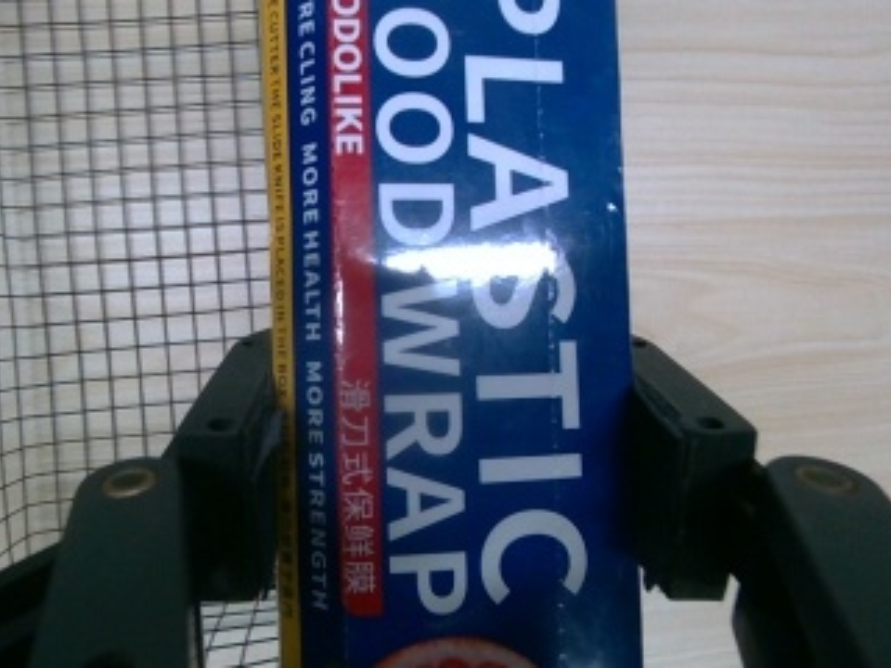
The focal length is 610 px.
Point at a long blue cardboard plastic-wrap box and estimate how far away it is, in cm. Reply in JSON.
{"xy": [444, 179], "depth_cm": 7.4}
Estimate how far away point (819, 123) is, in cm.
28.8
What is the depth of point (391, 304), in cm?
7.3
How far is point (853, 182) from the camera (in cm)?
29.0
